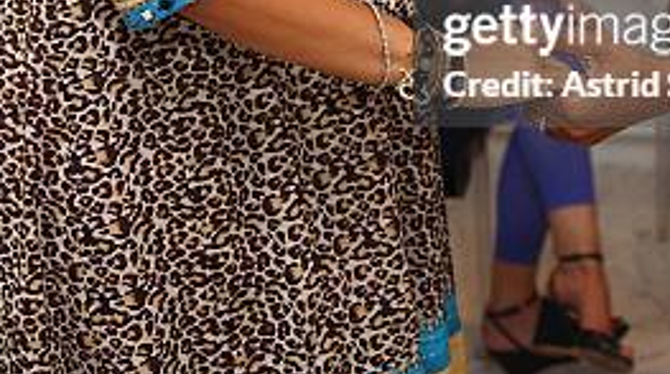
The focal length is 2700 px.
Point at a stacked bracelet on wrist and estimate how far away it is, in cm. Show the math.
Pixel: (388, 59)
Endpoints: (373, 3), (408, 97)
Apparent size = sqrt((408 - 373)**2 + (97 - 3)**2) = 100 px
Physical size ~ 7.0 cm
Distance = focal length * physical size / apparent size = 2700 * 7.0 / 100 = 189.0 cm
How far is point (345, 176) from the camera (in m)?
1.988
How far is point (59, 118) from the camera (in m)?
1.887
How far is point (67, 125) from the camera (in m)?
1.888
